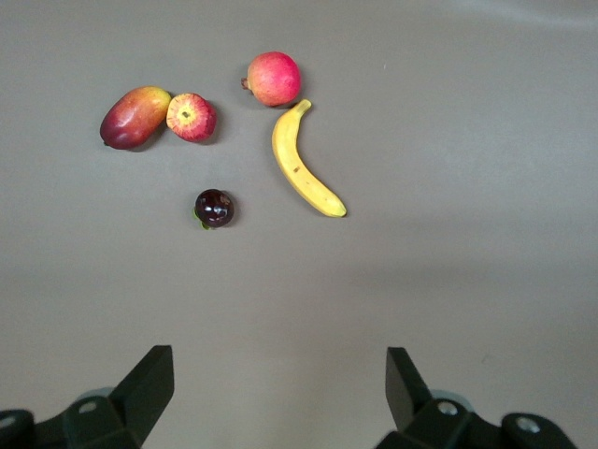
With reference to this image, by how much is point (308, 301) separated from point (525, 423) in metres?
0.54

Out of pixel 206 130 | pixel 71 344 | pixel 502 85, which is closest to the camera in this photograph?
pixel 206 130

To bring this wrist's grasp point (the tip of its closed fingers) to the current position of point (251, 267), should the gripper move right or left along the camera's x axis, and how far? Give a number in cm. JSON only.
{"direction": "left", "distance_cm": 7.5}

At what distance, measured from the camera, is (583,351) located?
25.02 inches

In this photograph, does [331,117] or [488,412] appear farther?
[488,412]

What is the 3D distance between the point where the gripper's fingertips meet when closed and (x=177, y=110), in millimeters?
459

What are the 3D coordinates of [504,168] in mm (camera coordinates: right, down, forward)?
(333, -98, 593)

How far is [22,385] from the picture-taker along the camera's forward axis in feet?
2.10

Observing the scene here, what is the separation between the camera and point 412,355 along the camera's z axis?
63.6 centimetres

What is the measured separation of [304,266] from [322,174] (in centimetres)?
15.7

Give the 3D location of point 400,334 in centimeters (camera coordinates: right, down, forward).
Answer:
(17.2, 18.5, 63.1)

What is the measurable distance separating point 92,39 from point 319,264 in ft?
1.67

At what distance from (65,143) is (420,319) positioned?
66.5 cm

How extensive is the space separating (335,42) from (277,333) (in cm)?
49.0

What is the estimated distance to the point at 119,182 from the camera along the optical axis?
0.60 m

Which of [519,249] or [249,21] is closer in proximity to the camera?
[249,21]

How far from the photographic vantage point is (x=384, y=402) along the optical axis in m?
0.65

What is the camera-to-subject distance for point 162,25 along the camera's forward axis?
0.56 meters

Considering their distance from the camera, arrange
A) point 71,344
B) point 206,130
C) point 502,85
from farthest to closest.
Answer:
point 71,344
point 502,85
point 206,130

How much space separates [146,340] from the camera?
0.63 metres

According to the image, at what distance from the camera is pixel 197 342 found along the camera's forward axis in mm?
633

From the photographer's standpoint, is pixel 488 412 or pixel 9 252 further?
pixel 488 412

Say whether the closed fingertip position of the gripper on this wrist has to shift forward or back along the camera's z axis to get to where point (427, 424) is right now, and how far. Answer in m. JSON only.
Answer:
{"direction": "back", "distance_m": 0.067}

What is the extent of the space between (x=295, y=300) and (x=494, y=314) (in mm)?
347

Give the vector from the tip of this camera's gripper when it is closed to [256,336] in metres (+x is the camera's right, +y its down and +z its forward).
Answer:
(-0.069, 0.126, 0.467)

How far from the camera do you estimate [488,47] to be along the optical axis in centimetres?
57.0

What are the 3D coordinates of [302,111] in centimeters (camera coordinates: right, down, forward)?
(0.0, -18.0, 56.0)
